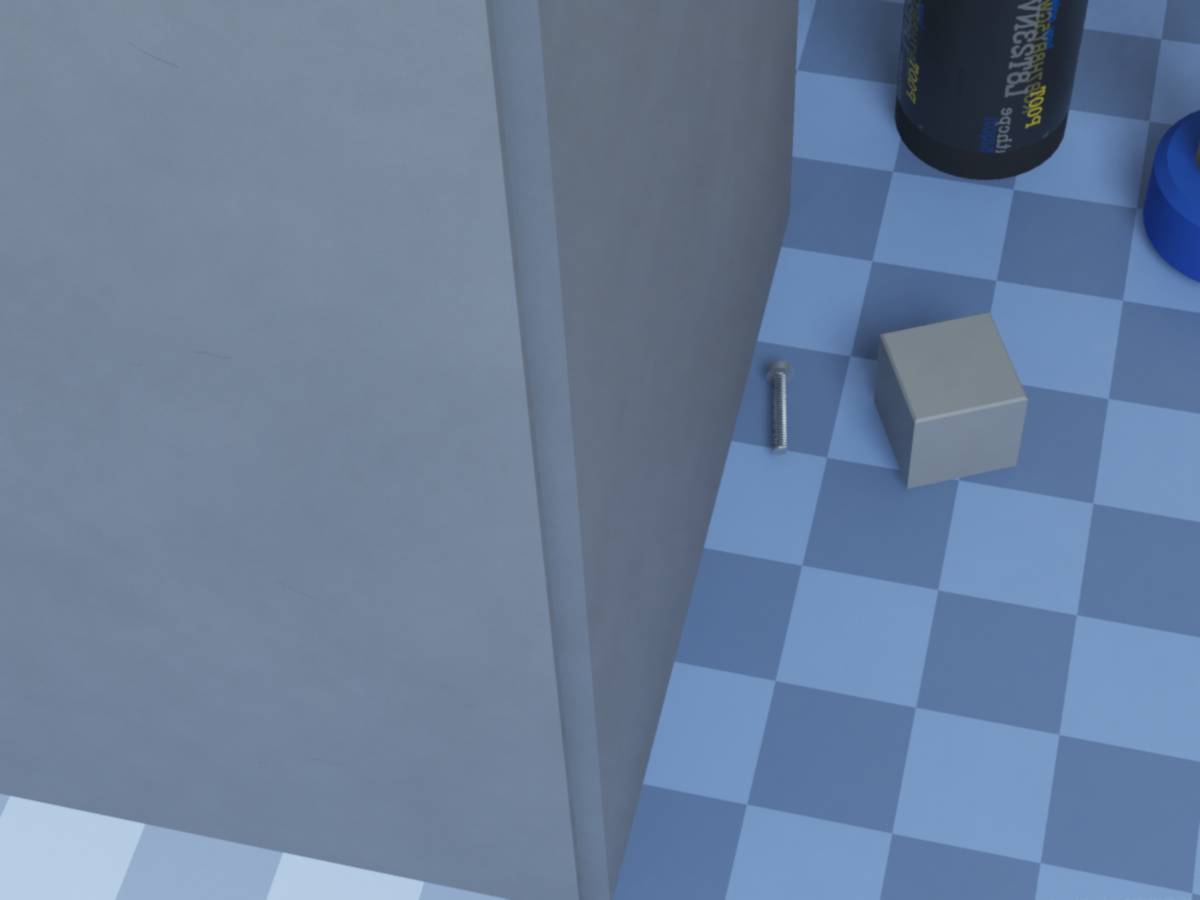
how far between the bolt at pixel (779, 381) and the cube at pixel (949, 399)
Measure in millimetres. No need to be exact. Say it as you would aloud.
Seventy-two millimetres
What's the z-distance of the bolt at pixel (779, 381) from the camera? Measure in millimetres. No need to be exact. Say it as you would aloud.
Eight hundred twenty-three millimetres
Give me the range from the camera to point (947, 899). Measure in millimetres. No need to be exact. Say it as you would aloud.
Seven hundred twelve millimetres
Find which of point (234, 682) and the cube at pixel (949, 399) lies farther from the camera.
The cube at pixel (949, 399)
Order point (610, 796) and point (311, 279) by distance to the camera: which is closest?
Point (311, 279)
